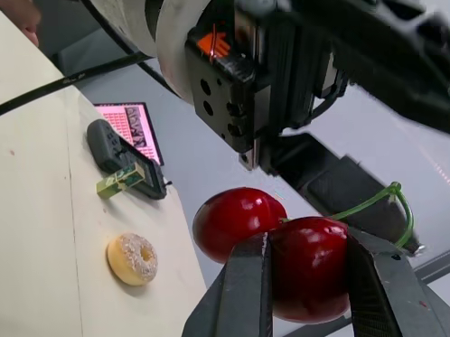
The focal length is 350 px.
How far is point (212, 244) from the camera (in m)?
0.113
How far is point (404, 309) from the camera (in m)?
0.064
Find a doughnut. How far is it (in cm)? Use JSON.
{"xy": [133, 259], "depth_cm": 46.0}
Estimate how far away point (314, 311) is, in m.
0.093
